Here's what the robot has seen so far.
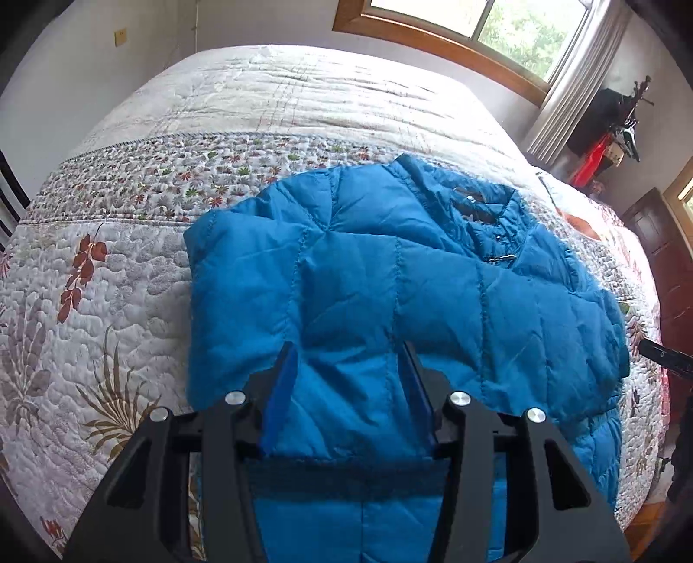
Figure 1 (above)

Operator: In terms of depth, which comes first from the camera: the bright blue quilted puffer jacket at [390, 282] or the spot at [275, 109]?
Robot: bright blue quilted puffer jacket at [390, 282]
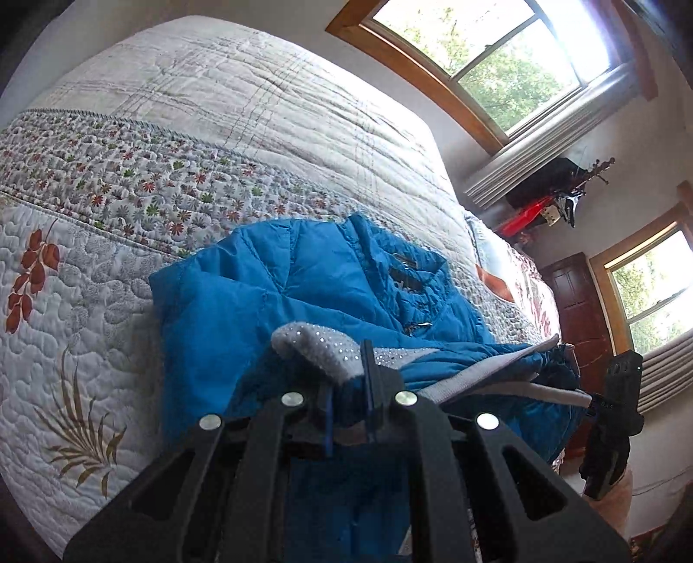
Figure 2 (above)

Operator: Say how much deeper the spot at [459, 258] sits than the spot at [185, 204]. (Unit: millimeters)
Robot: 273
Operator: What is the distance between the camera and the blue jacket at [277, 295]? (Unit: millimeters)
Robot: 201
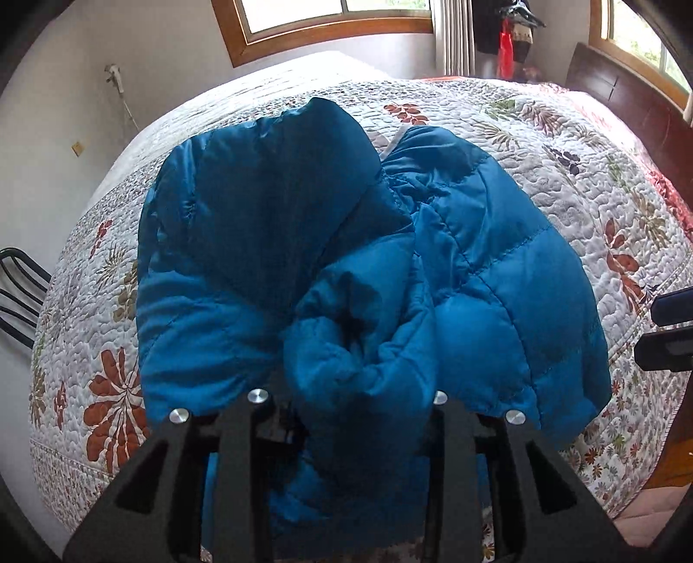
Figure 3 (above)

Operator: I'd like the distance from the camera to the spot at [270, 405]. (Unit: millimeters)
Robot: 74
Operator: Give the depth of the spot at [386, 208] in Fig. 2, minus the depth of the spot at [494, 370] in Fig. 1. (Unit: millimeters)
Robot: 257
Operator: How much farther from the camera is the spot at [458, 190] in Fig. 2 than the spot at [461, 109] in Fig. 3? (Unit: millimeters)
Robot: 1500
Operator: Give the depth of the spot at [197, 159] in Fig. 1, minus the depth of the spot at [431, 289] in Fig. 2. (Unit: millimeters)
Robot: -107
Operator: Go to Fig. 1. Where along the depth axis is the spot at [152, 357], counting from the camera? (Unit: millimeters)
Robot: 156
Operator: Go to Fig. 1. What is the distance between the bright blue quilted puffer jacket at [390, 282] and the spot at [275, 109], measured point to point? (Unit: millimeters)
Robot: 349
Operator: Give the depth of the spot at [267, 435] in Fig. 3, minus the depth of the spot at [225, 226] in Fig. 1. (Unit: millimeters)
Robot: -90
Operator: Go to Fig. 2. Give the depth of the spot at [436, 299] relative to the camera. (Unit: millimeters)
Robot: 354
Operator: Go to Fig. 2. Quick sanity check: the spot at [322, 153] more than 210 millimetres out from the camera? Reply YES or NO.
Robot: YES.
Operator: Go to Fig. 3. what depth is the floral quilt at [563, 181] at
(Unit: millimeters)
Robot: 235
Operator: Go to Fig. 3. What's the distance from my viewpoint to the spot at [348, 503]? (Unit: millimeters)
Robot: 69
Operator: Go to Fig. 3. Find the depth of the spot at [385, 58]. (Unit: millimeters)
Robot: 1385
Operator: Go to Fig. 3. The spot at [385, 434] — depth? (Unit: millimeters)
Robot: 65
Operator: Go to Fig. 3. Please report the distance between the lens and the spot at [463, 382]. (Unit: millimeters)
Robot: 100
